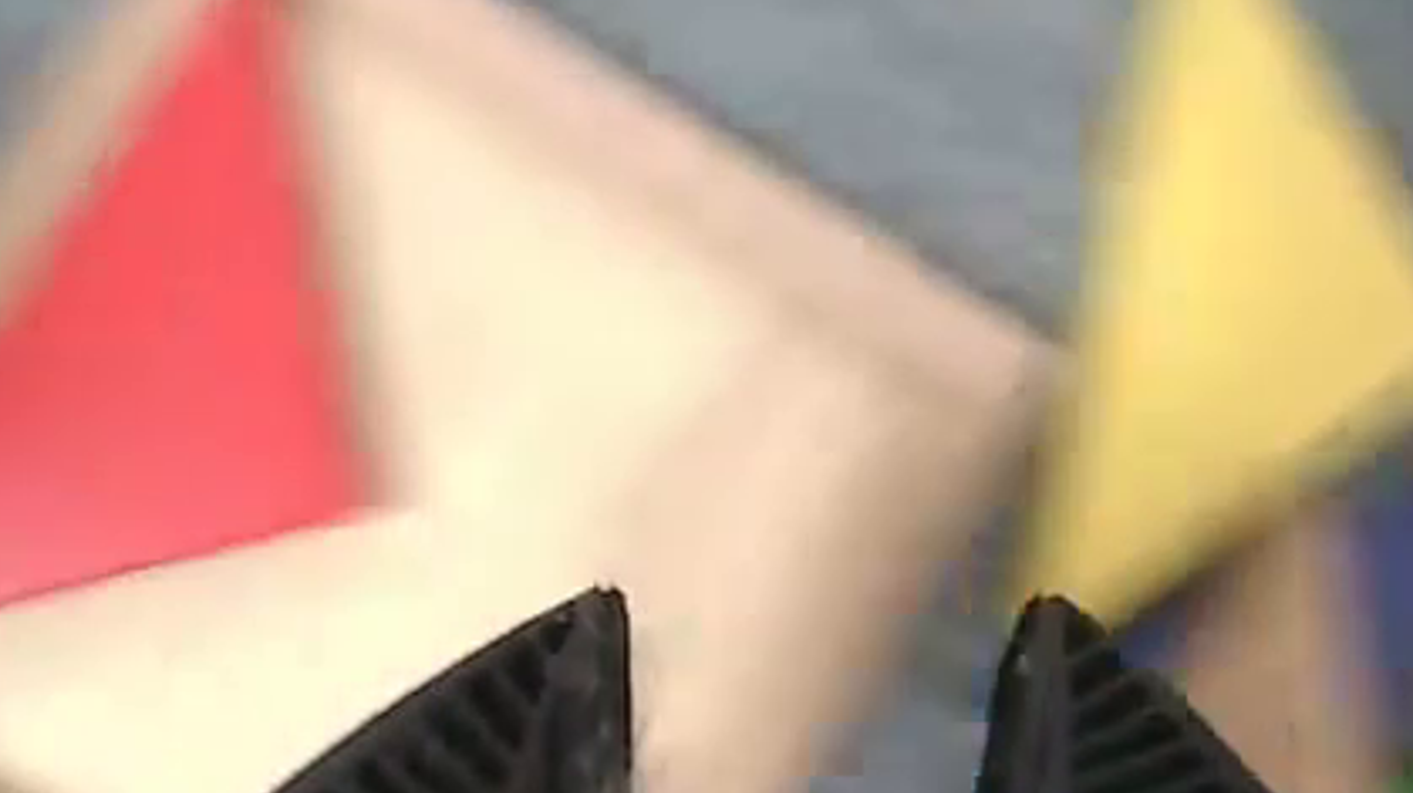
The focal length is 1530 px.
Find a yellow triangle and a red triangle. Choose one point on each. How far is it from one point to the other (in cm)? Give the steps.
Yellow triangle: pixel (1276, 315), depth: about 19.1 cm
Red triangle: pixel (150, 413), depth: about 18.1 cm
Gap in the image plane: about 13.7 cm
Depth gap = 19.1 - 18.1 = 1.0 cm
Distance = sqrt(gap in the image plane^2 + depth gap^2) = sqrt(13.7^2 + 1.0^2) = 13.7 cm
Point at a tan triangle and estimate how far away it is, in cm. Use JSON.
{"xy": [1276, 652], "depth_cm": 18.3}
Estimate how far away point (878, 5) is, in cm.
20.0
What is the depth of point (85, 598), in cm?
18.8
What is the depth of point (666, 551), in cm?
19.2
